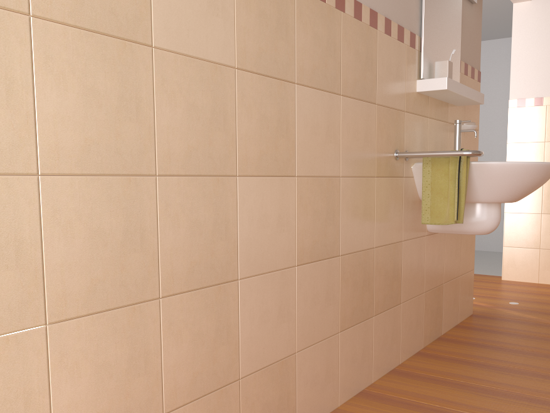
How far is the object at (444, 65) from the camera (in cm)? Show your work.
Edge pixels: (453, 49), (449, 78)
True size ≈ 12.8 cm
Apparent size = √((453 − 449)² + (78 − 49)²) = 29 px
Focal length ≈ 560 px
Depth = focal length × true size ÷ apparent size = 560 × 12.8 ÷ 29 = 247.2 cm
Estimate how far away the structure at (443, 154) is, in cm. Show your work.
Edge pixels: (393, 155), (483, 154)
True size ≈ 35.3 cm
Apparent size = √((483 − 393)² + (155 − 154)²) = 90 px
Depth = focal length × true size ÷ apparent size = 560 × 35.3 ÷ 90 = 219.6 cm
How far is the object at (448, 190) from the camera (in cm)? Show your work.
Edge pixels: (445, 157), (445, 224)
True size ≈ 27.3 cm
Apparent size = 224 − 157 = 67 px
Depth = focal length × true size ÷ apparent size = 560 × 27.3 ÷ 67 = 228.2 cm
